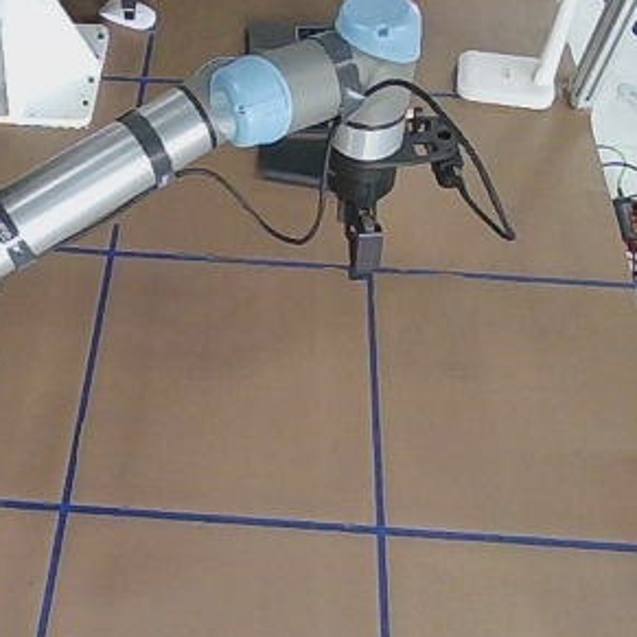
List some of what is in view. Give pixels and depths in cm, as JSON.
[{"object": "white desk lamp", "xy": [478, 75], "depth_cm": 145.5}, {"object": "orange black circuit board", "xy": [635, 215], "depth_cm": 138.3}]
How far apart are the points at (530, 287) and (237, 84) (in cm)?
72.1
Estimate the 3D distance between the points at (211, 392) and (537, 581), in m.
0.467
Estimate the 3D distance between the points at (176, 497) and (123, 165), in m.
0.457
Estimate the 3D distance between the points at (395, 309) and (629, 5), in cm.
60.6
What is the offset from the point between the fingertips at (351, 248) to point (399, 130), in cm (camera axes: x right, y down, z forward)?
1.8, -10.8, -17.3
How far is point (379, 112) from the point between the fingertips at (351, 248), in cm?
23.8
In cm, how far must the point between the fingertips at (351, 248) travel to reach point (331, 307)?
24.5
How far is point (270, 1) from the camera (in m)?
1.622
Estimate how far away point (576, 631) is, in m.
0.937
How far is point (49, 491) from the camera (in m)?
1.035
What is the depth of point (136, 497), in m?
1.029
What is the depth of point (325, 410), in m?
1.101
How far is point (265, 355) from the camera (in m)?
1.152
